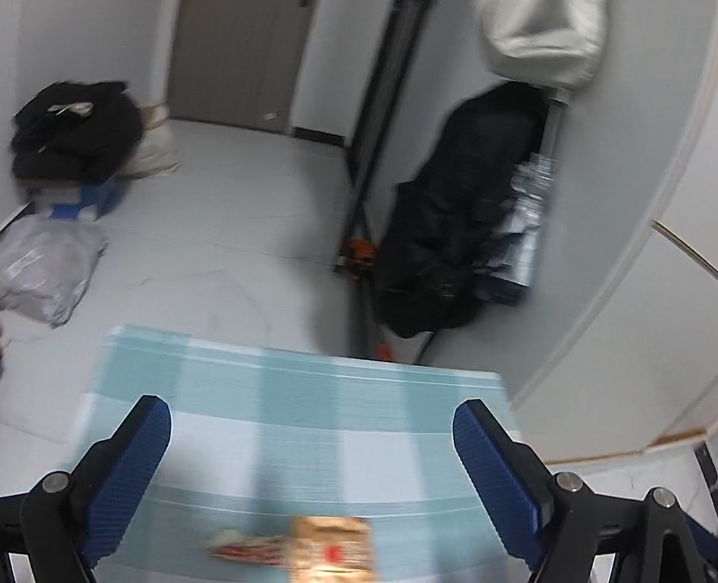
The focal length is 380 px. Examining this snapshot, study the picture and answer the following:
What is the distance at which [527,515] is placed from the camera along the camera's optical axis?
0.219 feet

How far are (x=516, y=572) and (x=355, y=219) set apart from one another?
100.8 cm

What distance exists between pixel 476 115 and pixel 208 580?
60.8cm

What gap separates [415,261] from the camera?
1.925 ft

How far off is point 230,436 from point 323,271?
0.989 m

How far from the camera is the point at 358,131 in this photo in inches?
84.28

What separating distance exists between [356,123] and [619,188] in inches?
78.67

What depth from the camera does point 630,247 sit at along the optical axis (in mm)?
365

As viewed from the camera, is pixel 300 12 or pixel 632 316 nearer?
pixel 632 316

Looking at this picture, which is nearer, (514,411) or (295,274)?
(514,411)

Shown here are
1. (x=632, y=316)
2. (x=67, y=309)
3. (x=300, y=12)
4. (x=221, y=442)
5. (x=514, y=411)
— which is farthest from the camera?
(x=300, y=12)

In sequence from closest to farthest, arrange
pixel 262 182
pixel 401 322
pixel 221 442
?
1. pixel 221 442
2. pixel 401 322
3. pixel 262 182

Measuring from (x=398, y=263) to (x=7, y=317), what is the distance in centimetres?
96.6

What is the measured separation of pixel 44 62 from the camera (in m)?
0.774

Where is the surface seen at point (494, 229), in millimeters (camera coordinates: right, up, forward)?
(194, 88, 514)

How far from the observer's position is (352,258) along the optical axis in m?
1.224

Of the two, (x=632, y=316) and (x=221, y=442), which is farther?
(x=632, y=316)

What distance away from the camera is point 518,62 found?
1.294 feet

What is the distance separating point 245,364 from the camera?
34.8 cm

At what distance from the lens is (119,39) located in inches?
49.82

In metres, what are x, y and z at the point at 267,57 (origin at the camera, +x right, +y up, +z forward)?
(-0.513, 1.454, 1.993)

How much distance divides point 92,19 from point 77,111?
689 mm

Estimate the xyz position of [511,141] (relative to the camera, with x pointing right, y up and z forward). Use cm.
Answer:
(21.9, 20.9, 48.0)
